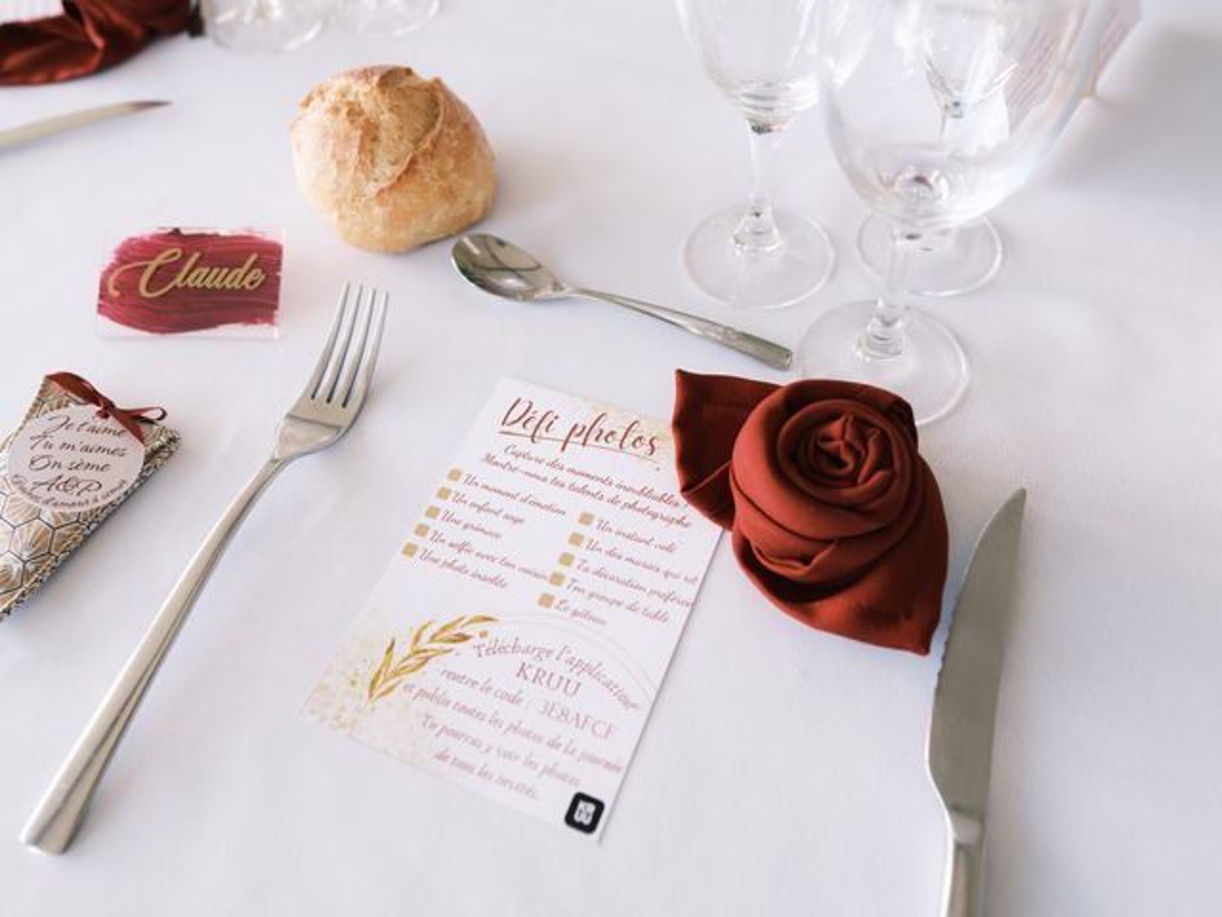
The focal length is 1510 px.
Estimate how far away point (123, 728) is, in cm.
46.8
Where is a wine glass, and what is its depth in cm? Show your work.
Location: (938, 256)
Edge pixels: (858, 251), (1005, 262)
Size in the image = √((1005 - 858)² + (262 - 251)²) = 147 px
True size ≈ 5.5 cm
Distance = focal length · true size / size in the image = 1510 · 5.5 / 147 = 56.5 cm
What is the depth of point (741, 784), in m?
0.450
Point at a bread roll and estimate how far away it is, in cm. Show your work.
Location: (392, 159)
Edge pixels: (298, 113), (489, 207)
Size in the image = √((489 - 298)² + (207 - 113)²) = 213 px
True size ≈ 8.1 cm
Distance = focal length · true size / size in the image = 1510 · 8.1 / 213 = 57.4 cm
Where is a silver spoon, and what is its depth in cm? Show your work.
Location: (543, 283)
Edge pixels: (451, 253), (791, 360)
Size in the image = √((791 - 451)² + (360 - 253)²) = 356 px
True size ≈ 13.5 cm
Distance = focal length · true size / size in the image = 1510 · 13.5 / 356 = 57.3 cm
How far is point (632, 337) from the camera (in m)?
0.555
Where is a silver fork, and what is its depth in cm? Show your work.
Location: (147, 656)
Edge pixels: (33, 843), (384, 297)
Size in the image = √((384 - 33)² + (843 - 297)²) = 649 px
True size ≈ 21.8 cm
Distance = focal length · true size / size in the image = 1510 · 21.8 / 649 = 50.7 cm
